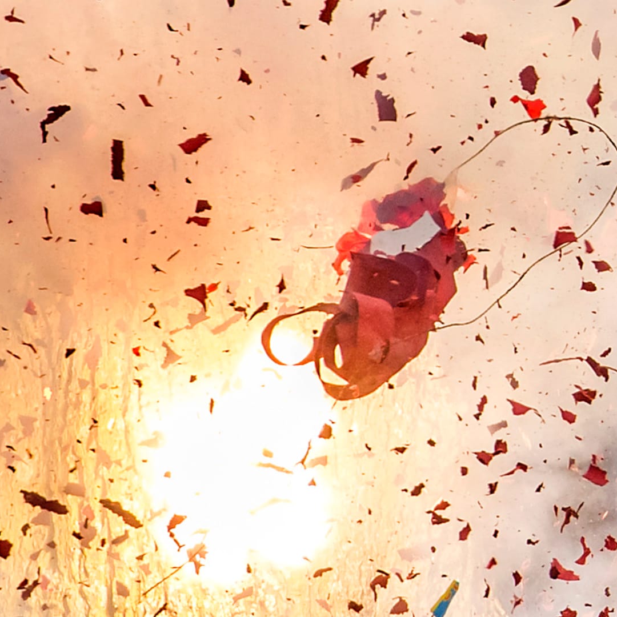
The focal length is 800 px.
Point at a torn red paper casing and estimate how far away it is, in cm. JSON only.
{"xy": [384, 294], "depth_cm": 106.6}
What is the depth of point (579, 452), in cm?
110.3
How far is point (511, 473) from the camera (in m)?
1.09
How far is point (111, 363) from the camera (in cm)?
104.1
